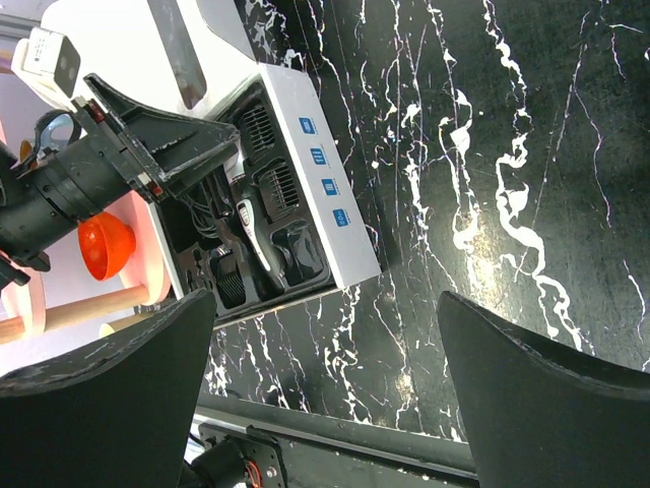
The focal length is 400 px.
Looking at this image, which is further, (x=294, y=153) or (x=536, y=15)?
(x=294, y=153)

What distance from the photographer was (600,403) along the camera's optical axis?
6.0cm

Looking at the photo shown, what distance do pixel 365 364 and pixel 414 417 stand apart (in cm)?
6.8

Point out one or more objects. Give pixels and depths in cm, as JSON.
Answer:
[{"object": "box", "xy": [325, 183], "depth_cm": 34.9}, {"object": "clipper", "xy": [254, 232], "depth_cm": 40.1}, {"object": "table", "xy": [488, 153], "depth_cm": 29.1}]

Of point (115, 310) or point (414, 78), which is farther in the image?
point (115, 310)

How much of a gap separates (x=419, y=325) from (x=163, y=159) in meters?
0.263

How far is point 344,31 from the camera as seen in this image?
34.9cm

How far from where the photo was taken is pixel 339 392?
43.7 cm

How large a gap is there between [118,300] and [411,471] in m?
0.475

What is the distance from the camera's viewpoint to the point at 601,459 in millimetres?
62

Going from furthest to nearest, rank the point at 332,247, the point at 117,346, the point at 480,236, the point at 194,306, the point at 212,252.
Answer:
the point at 212,252
the point at 332,247
the point at 480,236
the point at 194,306
the point at 117,346

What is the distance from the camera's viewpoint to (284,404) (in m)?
0.504

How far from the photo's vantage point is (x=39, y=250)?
322 millimetres

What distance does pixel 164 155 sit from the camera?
1.077ft

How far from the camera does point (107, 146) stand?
309mm

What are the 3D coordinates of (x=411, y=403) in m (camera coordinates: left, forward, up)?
(-0.079, 0.377, -0.147)

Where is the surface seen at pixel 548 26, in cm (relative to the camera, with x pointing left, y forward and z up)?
(-14.1, 25.2, 14.2)

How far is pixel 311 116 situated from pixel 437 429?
31.0cm
